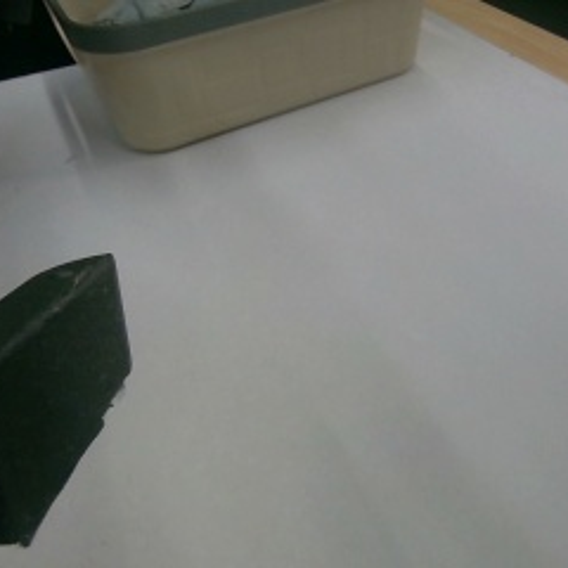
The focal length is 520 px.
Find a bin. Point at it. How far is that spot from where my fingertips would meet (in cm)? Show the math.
Where the fingertips would meet: pixel (373, 313), depth ≈ 11.2 cm
Bin: pixel (244, 72), depth ≈ 34.6 cm
Forward = object depth - fingertip depth = 34.6 - 11.2 = 23.4 cm
Right of the fingertips ≈ -6.8 cm
Down from the fingertips ≈ -14.9 cm
Straight-line distance = √(forward² + right² + down²) = √(23.4² + (-6.8)² + (-14.9)²) = 28.6 cm
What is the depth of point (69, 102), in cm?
41.2
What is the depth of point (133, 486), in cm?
20.4
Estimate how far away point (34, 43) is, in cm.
50.4
